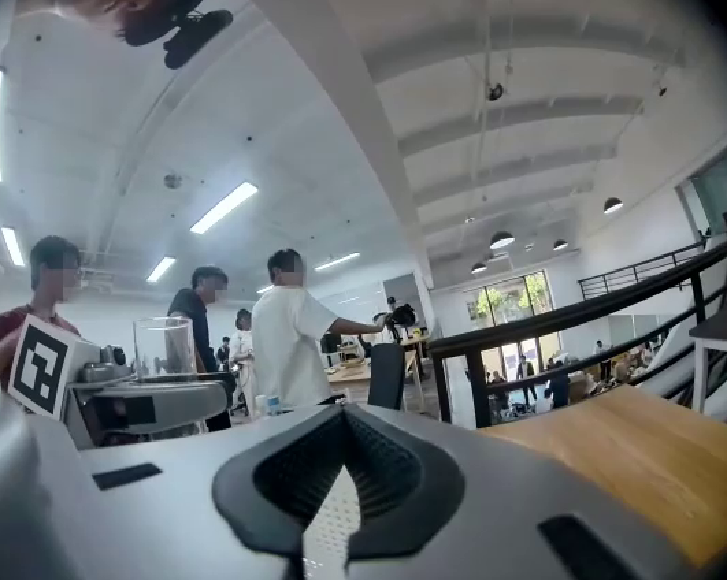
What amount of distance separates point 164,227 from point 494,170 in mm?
6541

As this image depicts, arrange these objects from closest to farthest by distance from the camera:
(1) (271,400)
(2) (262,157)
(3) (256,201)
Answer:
(1) (271,400)
(2) (262,157)
(3) (256,201)

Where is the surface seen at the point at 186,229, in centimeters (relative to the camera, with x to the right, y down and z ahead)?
(-332.8, -122.3, 307.6)

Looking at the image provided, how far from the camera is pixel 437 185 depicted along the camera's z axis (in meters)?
3.902

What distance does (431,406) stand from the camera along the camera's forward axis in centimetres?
239.5

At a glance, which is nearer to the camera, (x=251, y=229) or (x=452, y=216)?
(x=251, y=229)

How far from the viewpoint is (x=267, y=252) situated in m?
4.964

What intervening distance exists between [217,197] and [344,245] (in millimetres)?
3466

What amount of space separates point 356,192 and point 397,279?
103.58 inches

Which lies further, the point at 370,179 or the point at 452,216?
the point at 452,216

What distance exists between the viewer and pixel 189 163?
1960mm

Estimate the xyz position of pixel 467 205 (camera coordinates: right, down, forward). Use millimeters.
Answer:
(2470, -1992, 4525)

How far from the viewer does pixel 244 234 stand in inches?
156.12

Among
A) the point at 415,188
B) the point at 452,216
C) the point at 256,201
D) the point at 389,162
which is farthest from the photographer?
the point at 452,216

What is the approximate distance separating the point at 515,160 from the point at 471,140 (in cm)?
140.9

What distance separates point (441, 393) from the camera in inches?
30.07

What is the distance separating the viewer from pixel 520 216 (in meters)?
4.972

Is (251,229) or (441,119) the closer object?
(441,119)

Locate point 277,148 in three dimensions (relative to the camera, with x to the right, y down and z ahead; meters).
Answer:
(-1.108, -1.918, 2.335)

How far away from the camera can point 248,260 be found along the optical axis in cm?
503.6

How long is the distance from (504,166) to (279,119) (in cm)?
418.9

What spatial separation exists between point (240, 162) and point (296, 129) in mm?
896

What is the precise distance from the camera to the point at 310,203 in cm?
367.9
